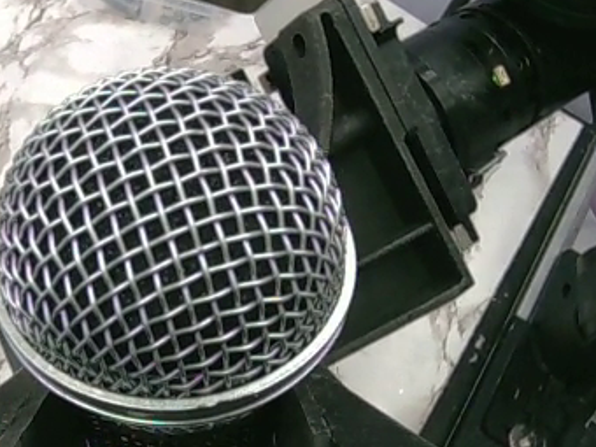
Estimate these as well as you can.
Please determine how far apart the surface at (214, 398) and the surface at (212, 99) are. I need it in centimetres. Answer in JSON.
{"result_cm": 4.4}
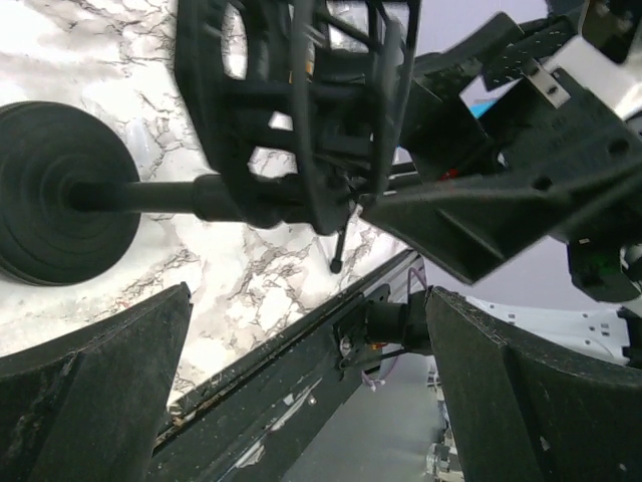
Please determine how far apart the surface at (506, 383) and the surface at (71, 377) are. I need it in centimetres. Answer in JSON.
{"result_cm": 9.2}
